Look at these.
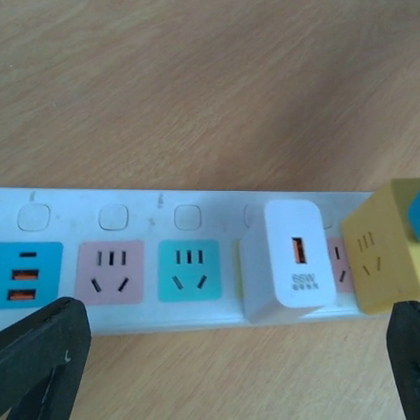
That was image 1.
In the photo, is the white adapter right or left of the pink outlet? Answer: Right
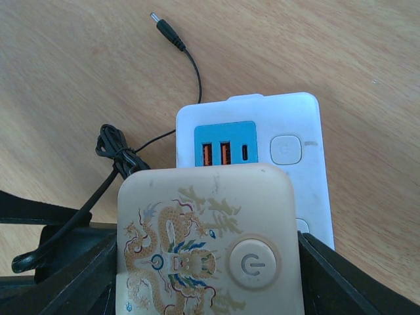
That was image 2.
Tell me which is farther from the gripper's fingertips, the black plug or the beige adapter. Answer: The black plug
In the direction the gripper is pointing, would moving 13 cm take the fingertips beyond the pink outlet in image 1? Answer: Yes
